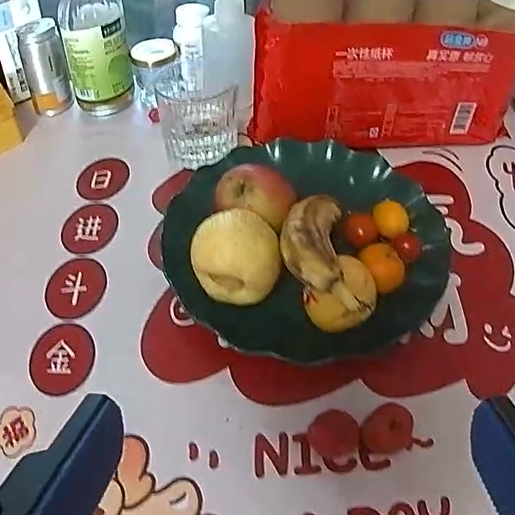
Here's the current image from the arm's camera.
Which word should not go in the gap of 'in real life, the red apple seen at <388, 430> is ___ than the dark green plate seen at <277, 328>', bigger or smaller?
bigger

In a per-half count of items, which half's total, left or right, does the red apple not add to?
left

If the arm's fingers were set just wide enough for the red apple, would they be too narrow for the dark green plate seen at <277, 328>?
yes

